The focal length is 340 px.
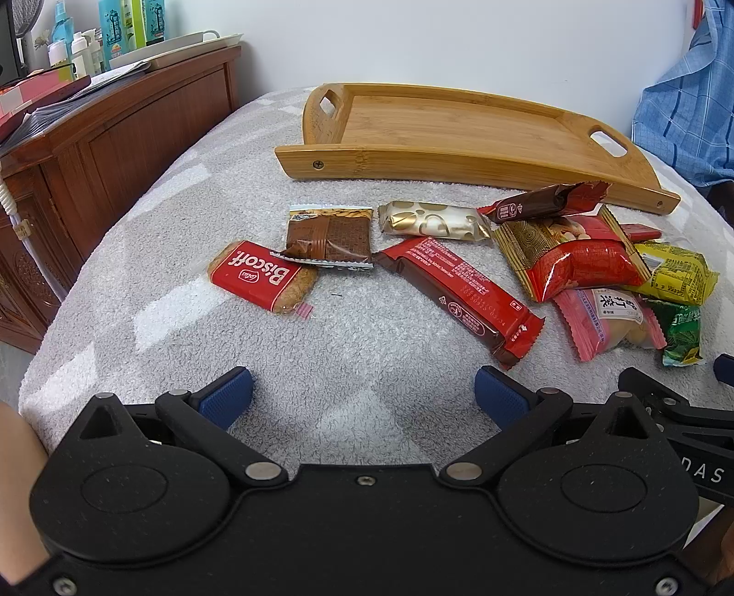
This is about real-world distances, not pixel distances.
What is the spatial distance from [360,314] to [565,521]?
0.137 metres

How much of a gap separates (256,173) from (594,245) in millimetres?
261

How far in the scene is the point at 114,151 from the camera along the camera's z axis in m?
0.269

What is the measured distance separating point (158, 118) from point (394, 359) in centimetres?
41.6

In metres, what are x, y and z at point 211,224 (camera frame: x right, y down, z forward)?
(-0.112, -0.053, 0.226)

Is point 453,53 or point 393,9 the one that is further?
point 453,53

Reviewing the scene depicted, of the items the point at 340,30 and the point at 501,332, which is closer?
the point at 501,332

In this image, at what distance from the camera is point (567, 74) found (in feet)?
1.733

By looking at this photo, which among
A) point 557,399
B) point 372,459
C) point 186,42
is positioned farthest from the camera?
point 186,42

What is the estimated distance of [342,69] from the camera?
0.585 meters

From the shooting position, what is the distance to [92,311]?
0.589 feet

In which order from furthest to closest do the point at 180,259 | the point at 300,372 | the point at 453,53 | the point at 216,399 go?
the point at 453,53 → the point at 180,259 → the point at 300,372 → the point at 216,399

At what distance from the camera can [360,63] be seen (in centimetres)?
57.3

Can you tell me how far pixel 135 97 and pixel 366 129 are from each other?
268 millimetres

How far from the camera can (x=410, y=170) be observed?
237 mm

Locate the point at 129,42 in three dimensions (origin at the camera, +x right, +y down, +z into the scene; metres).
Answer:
(-0.434, -0.461, 0.372)

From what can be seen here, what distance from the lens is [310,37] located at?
531 millimetres

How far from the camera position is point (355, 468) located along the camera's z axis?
0.062 m

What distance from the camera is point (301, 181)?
0.829ft

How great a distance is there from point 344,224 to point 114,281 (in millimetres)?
171

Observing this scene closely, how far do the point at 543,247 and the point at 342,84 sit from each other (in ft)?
1.196

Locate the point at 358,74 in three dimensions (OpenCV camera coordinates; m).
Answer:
(-0.017, -0.454, 0.591)

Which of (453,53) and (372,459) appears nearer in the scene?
(372,459)
